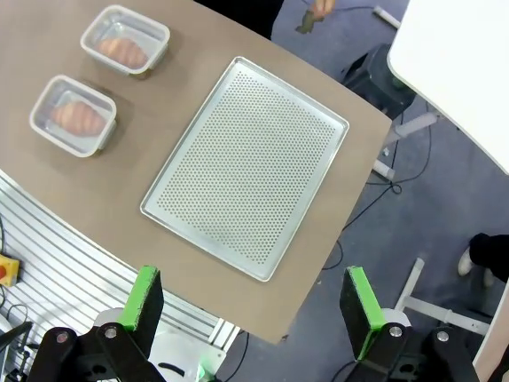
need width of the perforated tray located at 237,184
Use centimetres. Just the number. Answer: 30.5
